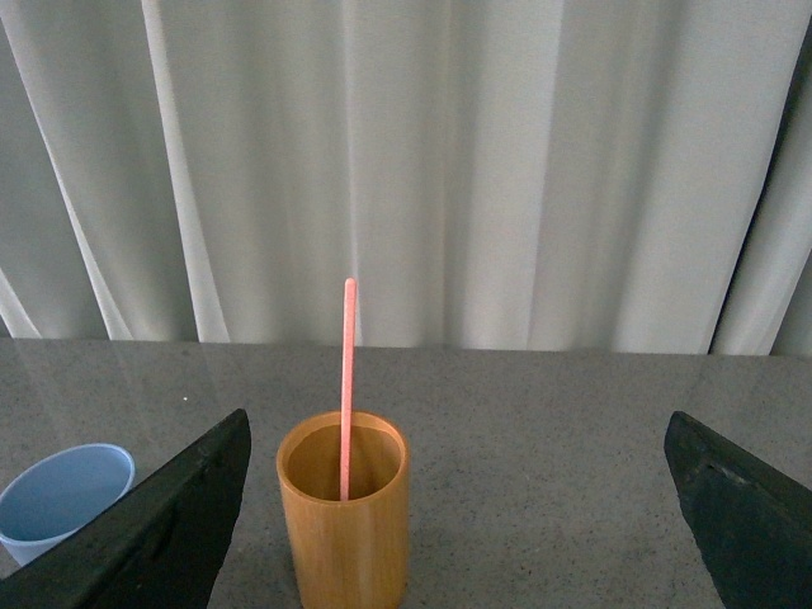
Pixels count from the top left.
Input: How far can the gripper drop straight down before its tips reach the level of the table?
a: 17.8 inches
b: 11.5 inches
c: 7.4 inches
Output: b
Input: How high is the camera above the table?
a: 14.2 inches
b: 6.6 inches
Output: a
